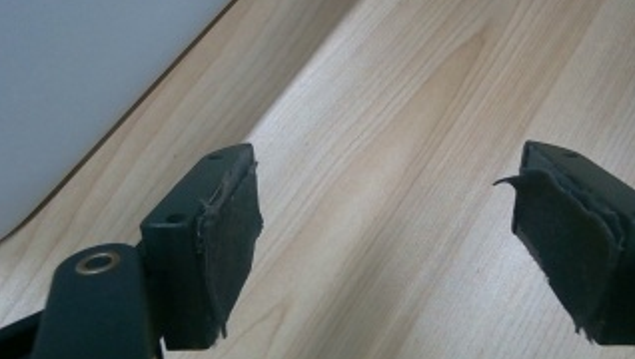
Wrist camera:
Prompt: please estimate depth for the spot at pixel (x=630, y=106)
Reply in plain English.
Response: The camera sees the spot at pixel (x=630, y=106) at a depth of 6.9 in.

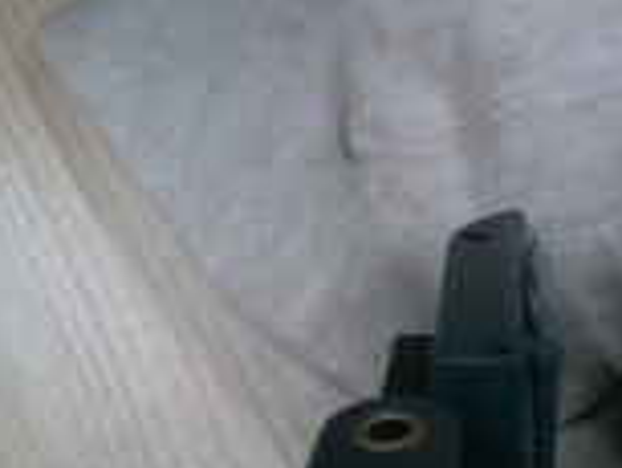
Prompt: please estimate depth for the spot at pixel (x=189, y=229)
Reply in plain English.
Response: The camera sees the spot at pixel (x=189, y=229) at a depth of 4.4 in.

